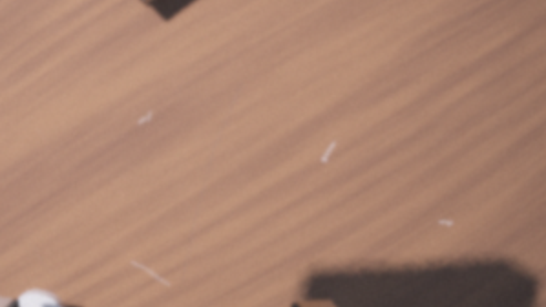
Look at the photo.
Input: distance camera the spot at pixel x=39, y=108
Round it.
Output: 12 cm
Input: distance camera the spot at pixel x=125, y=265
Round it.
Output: 13 cm
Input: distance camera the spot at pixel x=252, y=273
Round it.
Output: 14 cm
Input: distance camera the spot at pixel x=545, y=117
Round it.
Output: 15 cm
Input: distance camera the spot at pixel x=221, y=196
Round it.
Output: 14 cm
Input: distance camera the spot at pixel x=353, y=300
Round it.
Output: 15 cm
